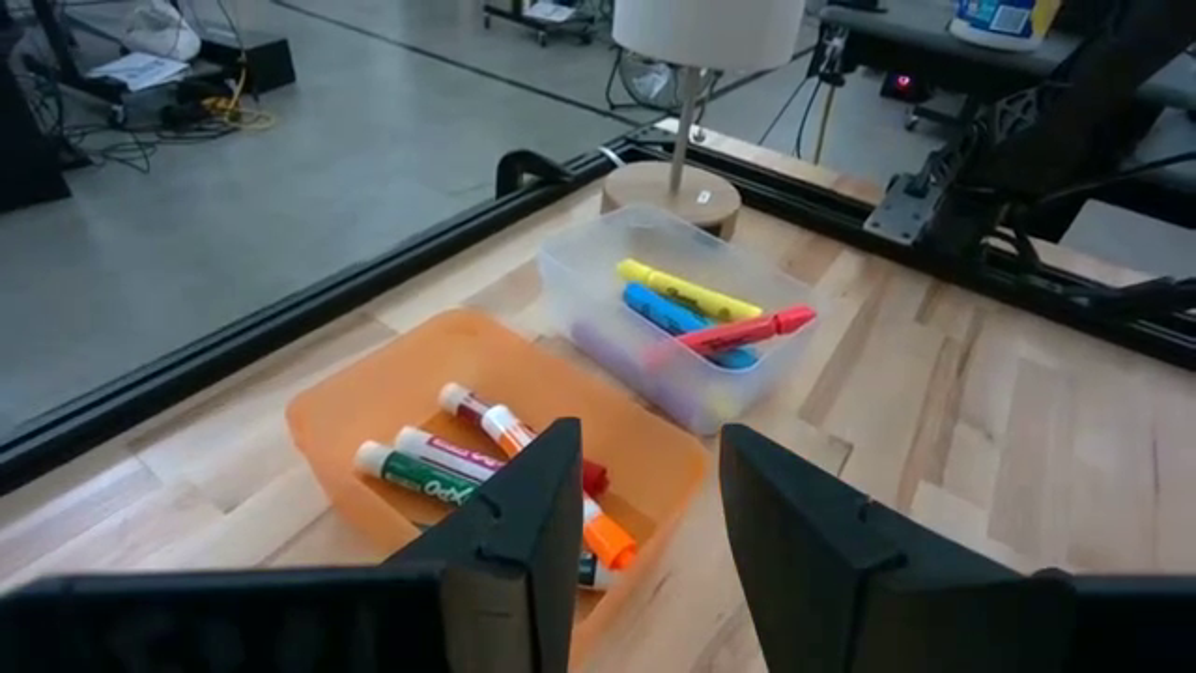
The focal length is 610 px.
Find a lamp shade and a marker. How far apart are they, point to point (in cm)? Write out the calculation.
Lamp shade: pixel (703, 34), depth ≈ 45.2 cm
Marker: pixel (720, 307), depth ≈ 46.3 cm
Gap across the image ≈ 20.5 cm
Depth gap = 46.3 − 45.2 = 1.1 cm
Distance = √(gap across the image² + depth gap²) = √(20.5² + 1.1²) = 20.5 cm
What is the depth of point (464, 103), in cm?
317.0
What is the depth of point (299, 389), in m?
0.398
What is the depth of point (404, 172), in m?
2.481
